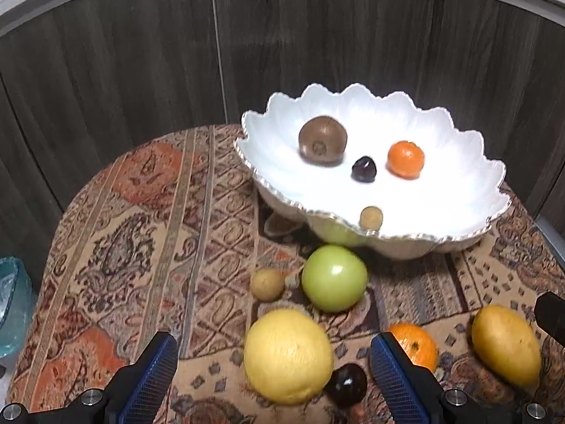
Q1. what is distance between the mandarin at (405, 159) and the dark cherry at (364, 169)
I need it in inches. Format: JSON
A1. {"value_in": 2.1}

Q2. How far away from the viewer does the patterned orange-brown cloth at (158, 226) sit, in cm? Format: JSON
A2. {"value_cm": 29.2}

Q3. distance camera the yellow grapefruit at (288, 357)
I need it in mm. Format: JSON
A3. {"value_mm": 159}

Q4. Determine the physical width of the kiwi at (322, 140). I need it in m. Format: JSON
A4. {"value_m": 0.054}

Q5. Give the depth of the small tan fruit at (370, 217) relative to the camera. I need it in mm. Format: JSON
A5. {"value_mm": 263}

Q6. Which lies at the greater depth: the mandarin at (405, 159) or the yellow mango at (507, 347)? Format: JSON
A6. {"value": "mandarin"}

